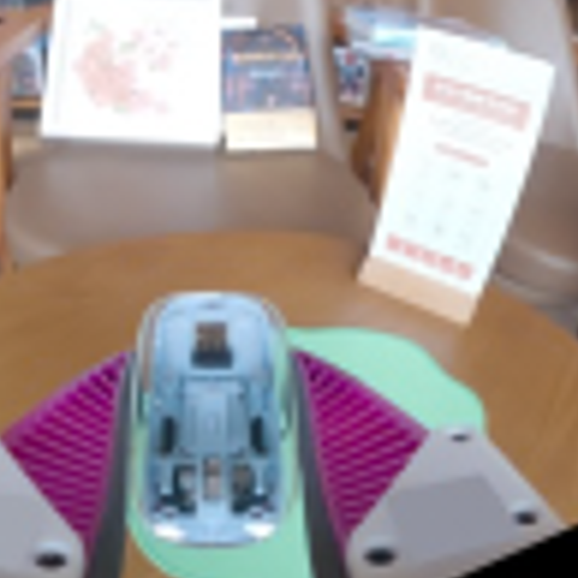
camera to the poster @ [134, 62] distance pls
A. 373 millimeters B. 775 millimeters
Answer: B. 775 millimeters
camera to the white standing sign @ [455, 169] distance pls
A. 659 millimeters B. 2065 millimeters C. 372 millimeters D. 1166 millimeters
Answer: C. 372 millimeters
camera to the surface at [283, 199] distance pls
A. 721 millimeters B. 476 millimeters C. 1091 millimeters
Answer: A. 721 millimeters
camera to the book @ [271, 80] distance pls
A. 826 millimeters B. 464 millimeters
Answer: A. 826 millimeters
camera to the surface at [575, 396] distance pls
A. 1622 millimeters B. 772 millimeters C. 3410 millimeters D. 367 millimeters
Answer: D. 367 millimeters
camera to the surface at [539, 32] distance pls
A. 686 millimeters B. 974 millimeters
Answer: B. 974 millimeters
